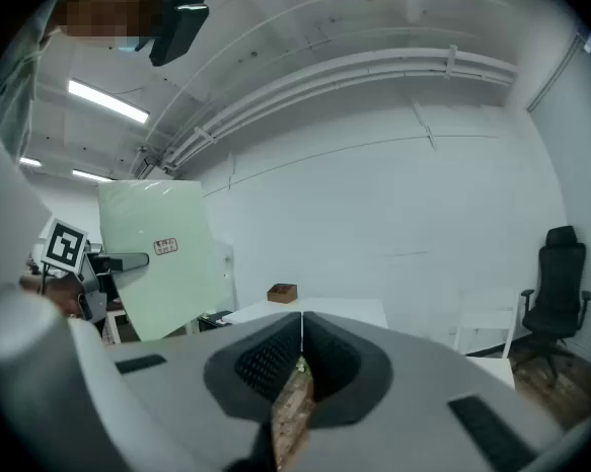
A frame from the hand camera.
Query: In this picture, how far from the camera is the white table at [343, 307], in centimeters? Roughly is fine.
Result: ~94 cm.
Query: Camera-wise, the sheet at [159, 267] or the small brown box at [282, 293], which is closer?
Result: The sheet.
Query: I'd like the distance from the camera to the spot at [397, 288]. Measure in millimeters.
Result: ~1093 mm.
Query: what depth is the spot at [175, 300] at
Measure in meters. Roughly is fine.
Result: ~0.28 m.
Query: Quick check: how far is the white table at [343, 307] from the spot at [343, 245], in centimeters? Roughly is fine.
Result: ~57 cm.
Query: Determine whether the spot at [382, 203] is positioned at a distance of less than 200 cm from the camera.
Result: Yep.
